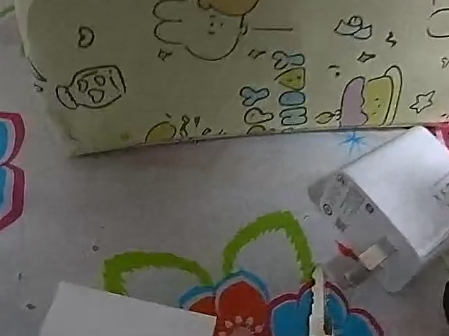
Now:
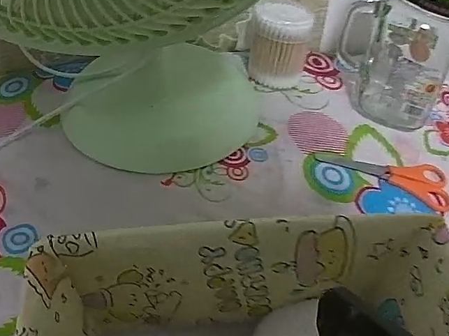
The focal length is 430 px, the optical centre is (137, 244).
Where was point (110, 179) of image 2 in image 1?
out of view
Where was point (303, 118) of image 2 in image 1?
out of view
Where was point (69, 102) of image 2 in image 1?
out of view
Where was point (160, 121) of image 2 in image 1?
out of view
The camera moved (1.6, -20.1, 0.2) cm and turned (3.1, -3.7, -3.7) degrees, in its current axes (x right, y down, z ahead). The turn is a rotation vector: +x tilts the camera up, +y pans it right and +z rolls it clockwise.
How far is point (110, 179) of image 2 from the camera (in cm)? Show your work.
In image 1: out of view, so can't triangulate
Depth ≈ 32.4 cm
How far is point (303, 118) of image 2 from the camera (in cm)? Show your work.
In image 1: out of view, so can't triangulate
Depth ≈ 35.0 cm
